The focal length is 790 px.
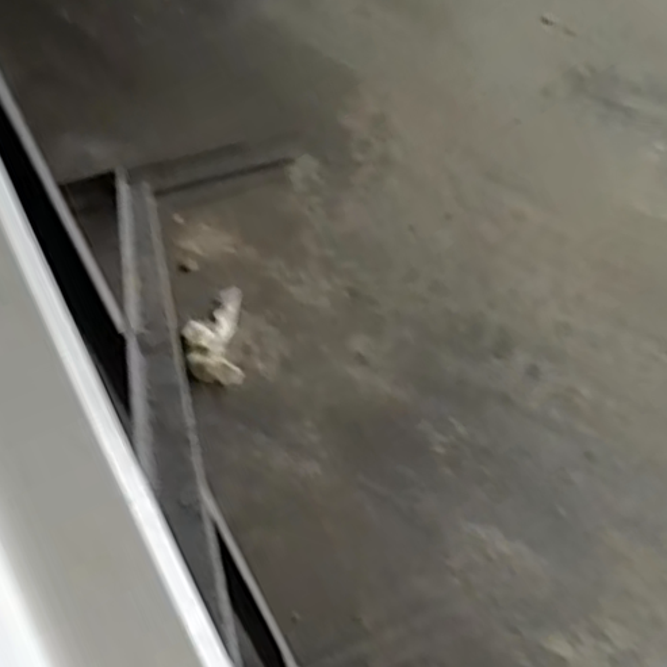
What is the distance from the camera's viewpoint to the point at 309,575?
3.921ft

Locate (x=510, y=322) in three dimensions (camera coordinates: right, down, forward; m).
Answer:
(0.299, -0.018, 1.346)

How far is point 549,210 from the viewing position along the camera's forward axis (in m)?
1.418

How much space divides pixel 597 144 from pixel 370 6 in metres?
0.496

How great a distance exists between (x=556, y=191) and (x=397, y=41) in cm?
41.7

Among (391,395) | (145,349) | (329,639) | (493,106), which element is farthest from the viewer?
(493,106)

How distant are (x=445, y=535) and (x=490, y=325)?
354 millimetres

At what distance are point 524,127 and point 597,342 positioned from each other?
41.2 cm

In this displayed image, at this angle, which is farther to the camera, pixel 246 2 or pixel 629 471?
pixel 246 2

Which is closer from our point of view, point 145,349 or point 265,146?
point 145,349

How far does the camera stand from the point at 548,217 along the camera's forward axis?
1.416 m

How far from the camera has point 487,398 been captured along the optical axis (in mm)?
1294

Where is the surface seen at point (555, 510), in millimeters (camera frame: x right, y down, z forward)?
(350, 280, 1265)

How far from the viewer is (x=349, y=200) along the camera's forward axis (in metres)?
1.395

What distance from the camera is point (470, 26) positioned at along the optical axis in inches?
59.09

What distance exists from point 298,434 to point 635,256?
673mm

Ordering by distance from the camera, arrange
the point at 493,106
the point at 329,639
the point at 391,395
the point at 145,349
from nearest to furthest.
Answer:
the point at 145,349
the point at 329,639
the point at 391,395
the point at 493,106

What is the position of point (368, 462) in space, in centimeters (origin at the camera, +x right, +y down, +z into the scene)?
(5.5, 20.3, 125.6)

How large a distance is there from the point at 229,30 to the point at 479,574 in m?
1.092

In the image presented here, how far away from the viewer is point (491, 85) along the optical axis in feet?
4.820

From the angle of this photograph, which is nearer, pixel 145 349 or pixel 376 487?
pixel 145 349

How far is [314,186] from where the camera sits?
138.3 centimetres

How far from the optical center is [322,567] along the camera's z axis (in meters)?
1.201
